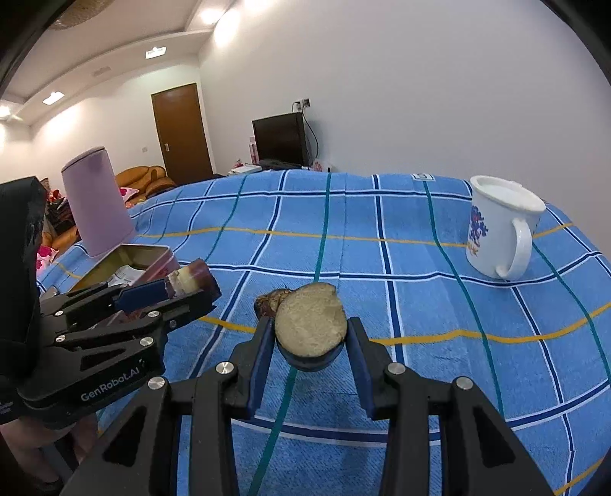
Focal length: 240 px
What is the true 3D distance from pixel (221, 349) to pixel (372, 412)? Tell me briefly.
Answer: The actual distance between pixel (221, 349) and pixel (372, 412) is close to 150 mm.
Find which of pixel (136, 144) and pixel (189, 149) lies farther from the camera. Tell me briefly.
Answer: For pixel (136, 144) versus pixel (189, 149), the deeper object is pixel (189, 149).
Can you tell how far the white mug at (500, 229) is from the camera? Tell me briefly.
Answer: Measured from the camera, the white mug at (500, 229) is 176 mm away.
